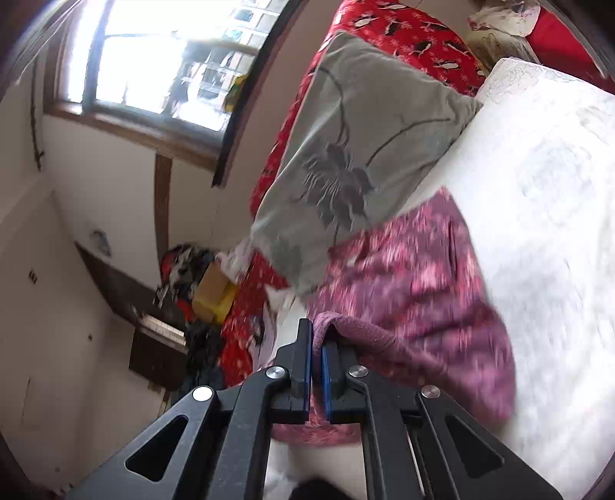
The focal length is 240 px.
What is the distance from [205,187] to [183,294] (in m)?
0.575

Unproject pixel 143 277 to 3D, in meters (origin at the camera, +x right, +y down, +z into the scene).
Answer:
(-1.473, 0.120, 1.692)

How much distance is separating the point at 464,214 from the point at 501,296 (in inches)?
4.99

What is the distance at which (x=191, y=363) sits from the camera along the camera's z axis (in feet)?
3.371

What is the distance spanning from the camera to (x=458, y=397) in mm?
151

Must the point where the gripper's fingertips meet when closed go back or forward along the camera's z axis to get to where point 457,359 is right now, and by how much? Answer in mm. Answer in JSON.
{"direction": "forward", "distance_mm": 52}

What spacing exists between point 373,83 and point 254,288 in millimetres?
896

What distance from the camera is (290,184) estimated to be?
0.505 meters

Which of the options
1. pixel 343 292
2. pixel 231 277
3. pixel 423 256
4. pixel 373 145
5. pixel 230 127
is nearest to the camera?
pixel 423 256

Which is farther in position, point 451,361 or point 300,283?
point 300,283

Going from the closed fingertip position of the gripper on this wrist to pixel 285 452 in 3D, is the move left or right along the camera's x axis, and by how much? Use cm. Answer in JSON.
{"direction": "left", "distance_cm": 5.9}

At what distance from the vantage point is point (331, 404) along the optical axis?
6.6 cm

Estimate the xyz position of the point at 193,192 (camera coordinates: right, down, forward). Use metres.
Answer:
(-0.554, -0.334, 0.979)

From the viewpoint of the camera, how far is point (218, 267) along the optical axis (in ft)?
3.952

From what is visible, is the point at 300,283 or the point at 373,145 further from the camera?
the point at 300,283

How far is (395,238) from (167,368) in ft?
12.876

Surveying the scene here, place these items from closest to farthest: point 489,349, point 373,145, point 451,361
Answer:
point 489,349 → point 451,361 → point 373,145

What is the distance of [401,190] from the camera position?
0.391 m

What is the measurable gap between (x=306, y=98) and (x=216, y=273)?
1.023 metres

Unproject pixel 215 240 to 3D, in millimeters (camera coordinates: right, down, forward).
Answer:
(-517, -121, 1198)

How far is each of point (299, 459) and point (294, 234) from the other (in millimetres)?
501

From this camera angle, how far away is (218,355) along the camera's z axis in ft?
3.510

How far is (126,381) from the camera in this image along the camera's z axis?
269.5 centimetres

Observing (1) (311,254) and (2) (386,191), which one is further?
(1) (311,254)

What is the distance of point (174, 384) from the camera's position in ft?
9.744

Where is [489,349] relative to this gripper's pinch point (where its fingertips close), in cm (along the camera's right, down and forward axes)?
(15.5, 3.9, 2.6)

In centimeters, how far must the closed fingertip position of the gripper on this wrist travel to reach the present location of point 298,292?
52.7
